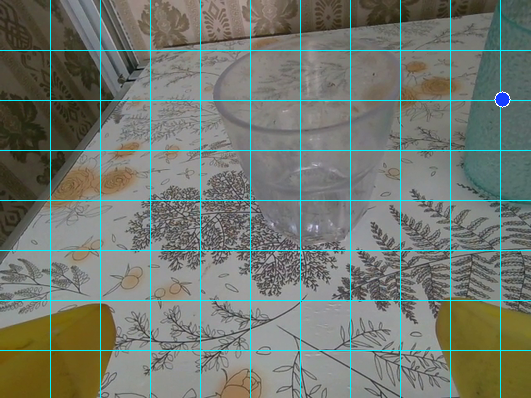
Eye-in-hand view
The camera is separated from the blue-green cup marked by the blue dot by 14.7cm.
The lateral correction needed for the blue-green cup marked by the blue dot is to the right.
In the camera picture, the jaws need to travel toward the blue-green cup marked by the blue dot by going up.
